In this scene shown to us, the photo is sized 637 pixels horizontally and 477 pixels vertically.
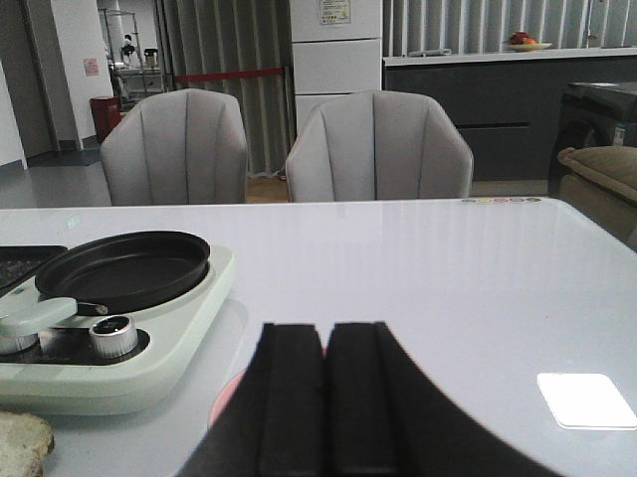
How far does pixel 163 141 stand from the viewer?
1.659 meters

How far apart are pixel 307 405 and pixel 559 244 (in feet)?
2.432

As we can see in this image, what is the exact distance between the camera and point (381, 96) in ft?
4.573

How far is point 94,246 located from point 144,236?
5.5cm

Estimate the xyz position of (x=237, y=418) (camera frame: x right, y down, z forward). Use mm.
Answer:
(-13, 31, 79)

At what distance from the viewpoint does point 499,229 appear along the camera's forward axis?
2.644 ft

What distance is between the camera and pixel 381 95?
1397 millimetres

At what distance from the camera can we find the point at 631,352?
1.542 feet

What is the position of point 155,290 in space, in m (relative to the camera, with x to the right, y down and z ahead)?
(-0.146, 0.058, 0.450)

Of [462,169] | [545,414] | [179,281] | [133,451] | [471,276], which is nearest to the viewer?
[133,451]

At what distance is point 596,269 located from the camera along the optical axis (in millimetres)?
643

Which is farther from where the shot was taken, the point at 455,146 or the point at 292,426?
the point at 455,146

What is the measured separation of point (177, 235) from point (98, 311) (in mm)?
159

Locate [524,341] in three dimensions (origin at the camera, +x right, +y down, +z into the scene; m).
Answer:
(0.209, 0.115, 0.495)

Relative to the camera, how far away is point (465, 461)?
0.068 meters

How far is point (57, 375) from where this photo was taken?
14.29 inches

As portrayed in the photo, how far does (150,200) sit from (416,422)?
5.710 feet

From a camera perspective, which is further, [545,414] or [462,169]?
[462,169]

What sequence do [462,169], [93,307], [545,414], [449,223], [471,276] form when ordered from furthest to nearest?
[462,169] → [449,223] → [471,276] → [93,307] → [545,414]

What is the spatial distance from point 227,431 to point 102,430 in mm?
375

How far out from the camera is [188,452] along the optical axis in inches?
14.50

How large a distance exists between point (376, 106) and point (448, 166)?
0.280 m

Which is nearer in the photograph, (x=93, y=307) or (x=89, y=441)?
(x=89, y=441)
